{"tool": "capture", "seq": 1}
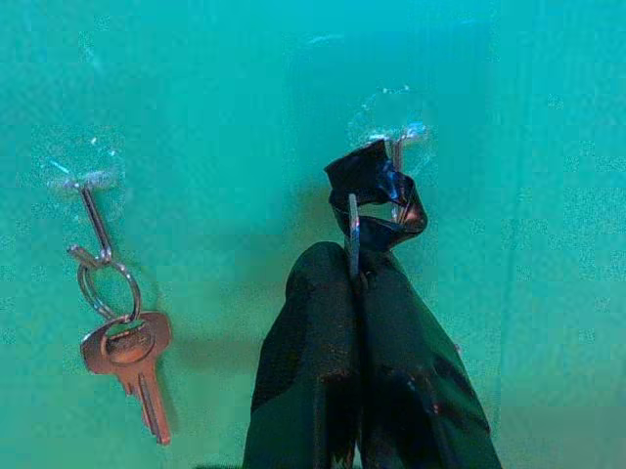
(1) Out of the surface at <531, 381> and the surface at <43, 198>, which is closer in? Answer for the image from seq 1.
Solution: the surface at <43, 198>
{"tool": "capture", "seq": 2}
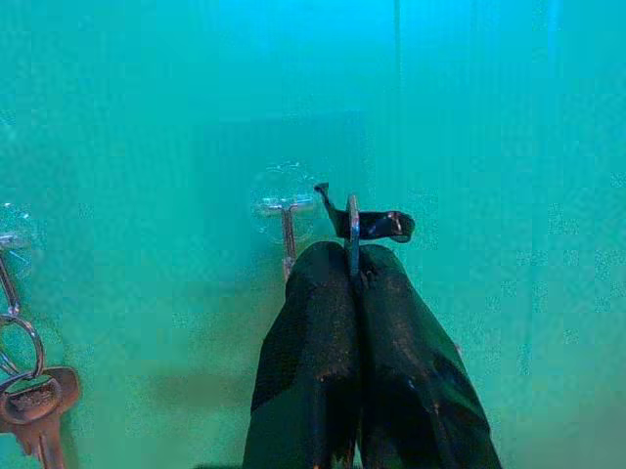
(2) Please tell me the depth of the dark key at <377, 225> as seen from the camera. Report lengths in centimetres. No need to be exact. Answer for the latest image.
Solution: 9 cm
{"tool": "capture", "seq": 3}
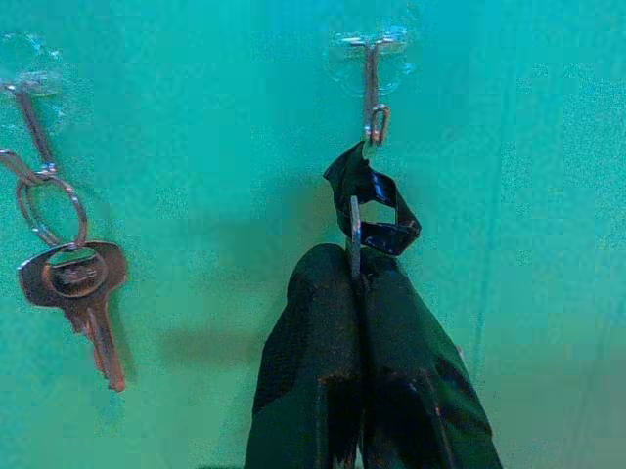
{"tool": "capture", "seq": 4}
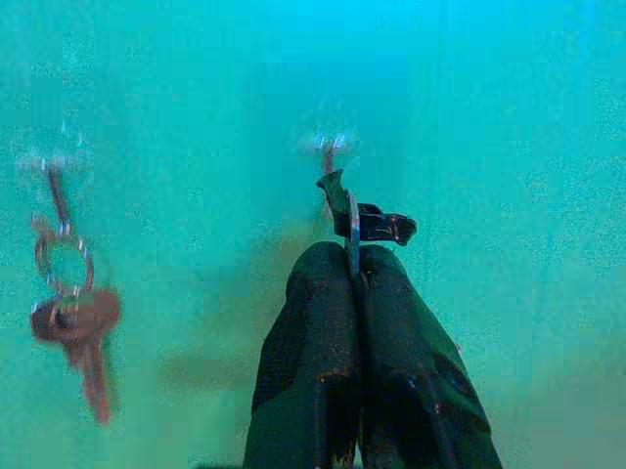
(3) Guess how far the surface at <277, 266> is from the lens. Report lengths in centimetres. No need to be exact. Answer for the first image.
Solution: 13 cm
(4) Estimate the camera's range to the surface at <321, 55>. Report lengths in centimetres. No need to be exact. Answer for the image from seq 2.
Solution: 12 cm
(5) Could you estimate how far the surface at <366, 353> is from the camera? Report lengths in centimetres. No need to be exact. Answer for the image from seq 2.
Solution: 7 cm
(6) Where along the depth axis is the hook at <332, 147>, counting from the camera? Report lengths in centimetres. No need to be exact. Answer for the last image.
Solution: 13 cm
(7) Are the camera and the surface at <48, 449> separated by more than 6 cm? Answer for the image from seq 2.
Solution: yes
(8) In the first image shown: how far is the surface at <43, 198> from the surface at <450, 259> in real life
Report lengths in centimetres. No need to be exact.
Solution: 13 cm
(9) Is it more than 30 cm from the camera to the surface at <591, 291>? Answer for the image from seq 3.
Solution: no
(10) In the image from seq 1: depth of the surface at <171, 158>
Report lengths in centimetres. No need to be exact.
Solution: 12 cm
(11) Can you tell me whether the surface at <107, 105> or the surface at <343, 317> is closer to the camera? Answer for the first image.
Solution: the surface at <343, 317>
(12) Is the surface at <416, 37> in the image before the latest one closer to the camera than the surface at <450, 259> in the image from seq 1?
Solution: yes
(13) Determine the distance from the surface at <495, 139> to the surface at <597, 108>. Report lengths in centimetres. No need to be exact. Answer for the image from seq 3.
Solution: 3 cm
